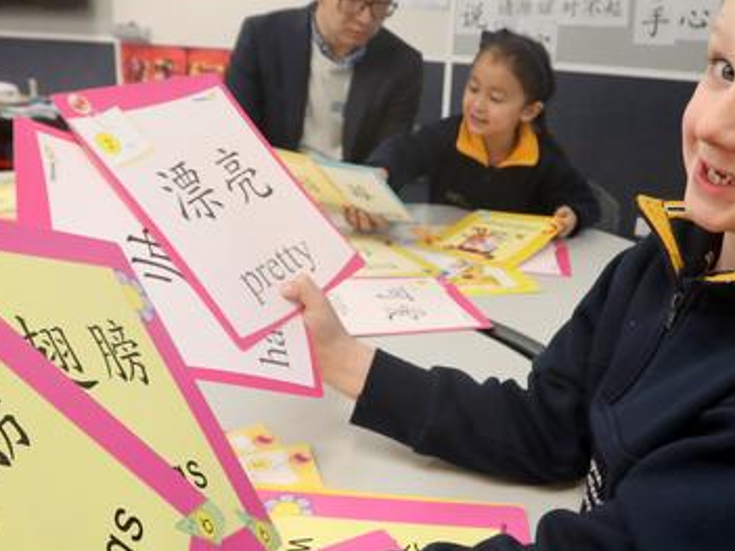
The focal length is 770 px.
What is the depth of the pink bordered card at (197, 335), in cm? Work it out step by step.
Edges: (14, 150), (318, 395)
Physical size ≈ 36.1 cm
Size in pixels = √((318 − 14)² + (395 − 150)²) = 390 px
Distance = focal length × physical size / size in pixels = 770 × 36.1 / 390 = 71.3 cm
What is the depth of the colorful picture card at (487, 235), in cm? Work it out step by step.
Edges: (439, 233), (549, 244)
Physical size ≈ 20.8 cm
Size in pixels = √((549 − 439)² + (244 − 233)²) = 111 px
Distance = focal length × physical size / size in pixels = 770 × 20.8 / 111 = 144.3 cm
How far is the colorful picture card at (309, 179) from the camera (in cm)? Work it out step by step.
Edges: (287, 150), (336, 208)
Physical size ≈ 12.9 cm
Size in pixels = √((336 − 287)² + (208 − 150)²) = 76 px
Distance = focal length × physical size / size in pixels = 770 × 12.9 / 76 = 130.7 cm
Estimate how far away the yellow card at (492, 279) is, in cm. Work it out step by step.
Edges: (448, 273), (536, 291)
Physical size ≈ 14.8 cm
Size in pixels = √((536 − 448)² + (291 − 273)²) = 90 px
Distance = focal length × physical size / size in pixels = 770 × 14.8 / 90 = 126.6 cm
